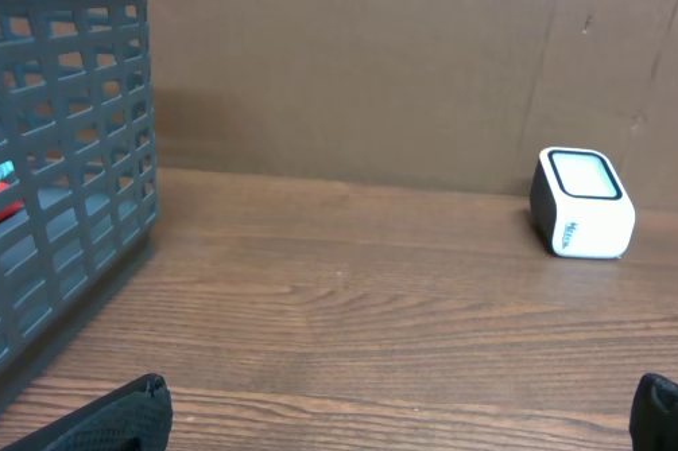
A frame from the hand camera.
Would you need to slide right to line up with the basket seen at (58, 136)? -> no
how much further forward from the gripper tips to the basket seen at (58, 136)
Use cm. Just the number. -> 19.4
